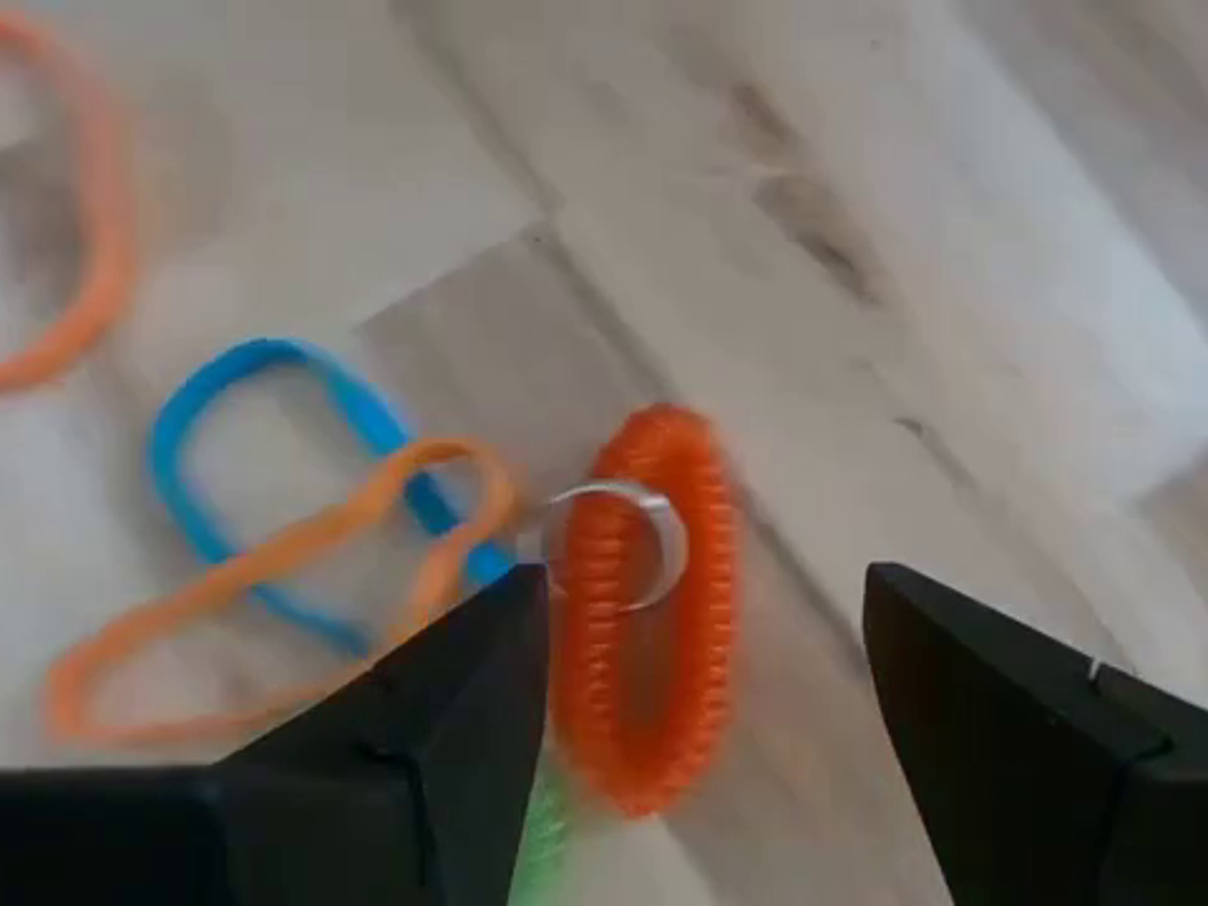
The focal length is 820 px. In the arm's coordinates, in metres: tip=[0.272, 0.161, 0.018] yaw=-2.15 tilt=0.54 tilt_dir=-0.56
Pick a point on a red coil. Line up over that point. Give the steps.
Red coil: at (643, 758)
Spot straight below the gripper: (715, 589)
Gap right in the picture ~ -0.011 m
Gap up in the picture ~ -0.027 m
Picture right, in the arm's axes = (cos(yaw), sin(yaw)) = (cos(-2.15), sin(-2.15)) = (-0.547, -0.837)
Picture up, in the arm's axes = (-sin(yaw), cos(yaw)) = (0.837, -0.547)
Move = gap right * picture right + gap up * picture up = -0.011 * (-0.547, -0.837) + (-0.027) * (0.837, -0.547) = (-0.017, 0.024) m
New position = tip + move = (0.272, 0.161) + (-0.017, 0.024) = (0.255, 0.185) m
Distance to move = sqrt((-0.017)**2 + 0.024**2) = 0.029 m
Lined up to begin with (within 0.02 m)? 0.029 >= 0.02, so no
